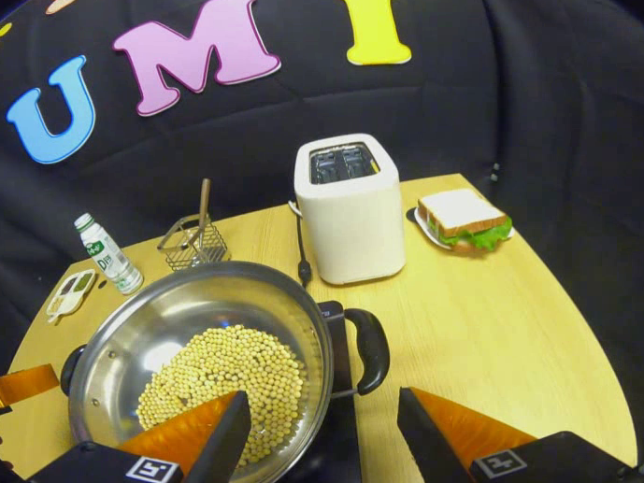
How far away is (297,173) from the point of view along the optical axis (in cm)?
38.5

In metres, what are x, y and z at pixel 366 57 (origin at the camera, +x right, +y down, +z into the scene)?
(0.107, -0.507, 0.587)

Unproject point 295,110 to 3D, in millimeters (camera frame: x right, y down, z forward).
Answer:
(-61, -360, 658)

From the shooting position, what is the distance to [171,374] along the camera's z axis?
26.8 cm

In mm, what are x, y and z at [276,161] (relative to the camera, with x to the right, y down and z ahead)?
(-115, -234, 732)

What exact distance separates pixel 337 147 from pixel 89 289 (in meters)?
0.678

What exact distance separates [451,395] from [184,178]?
0.777 metres

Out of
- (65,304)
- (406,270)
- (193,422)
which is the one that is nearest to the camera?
(193,422)

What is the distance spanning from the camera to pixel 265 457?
0.175 m

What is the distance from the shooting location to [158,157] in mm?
667

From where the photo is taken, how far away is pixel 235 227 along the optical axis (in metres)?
0.626

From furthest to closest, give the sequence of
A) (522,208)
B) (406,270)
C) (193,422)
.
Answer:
(522,208) > (406,270) > (193,422)

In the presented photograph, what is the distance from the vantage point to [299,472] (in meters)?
0.162

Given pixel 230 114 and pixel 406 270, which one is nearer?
pixel 406 270

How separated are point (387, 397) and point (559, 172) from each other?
30.03 inches

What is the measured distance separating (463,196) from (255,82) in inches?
20.99

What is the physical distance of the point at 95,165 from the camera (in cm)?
63.0

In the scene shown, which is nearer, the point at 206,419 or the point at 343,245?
the point at 206,419

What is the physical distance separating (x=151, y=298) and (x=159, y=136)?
0.553 m

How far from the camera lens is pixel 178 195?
2.436 ft

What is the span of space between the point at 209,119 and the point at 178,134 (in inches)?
3.53

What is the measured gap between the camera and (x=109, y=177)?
2.171 feet

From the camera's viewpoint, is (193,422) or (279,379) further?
(279,379)
